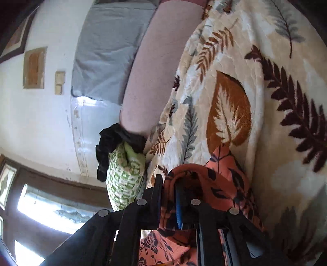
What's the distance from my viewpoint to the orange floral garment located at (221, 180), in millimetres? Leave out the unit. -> 123
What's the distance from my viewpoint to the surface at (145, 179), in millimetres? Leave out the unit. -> 599
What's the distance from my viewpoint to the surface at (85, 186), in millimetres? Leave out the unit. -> 1117
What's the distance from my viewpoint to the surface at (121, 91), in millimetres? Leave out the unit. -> 547
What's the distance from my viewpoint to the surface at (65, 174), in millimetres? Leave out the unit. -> 1082
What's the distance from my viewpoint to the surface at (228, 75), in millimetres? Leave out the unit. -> 196
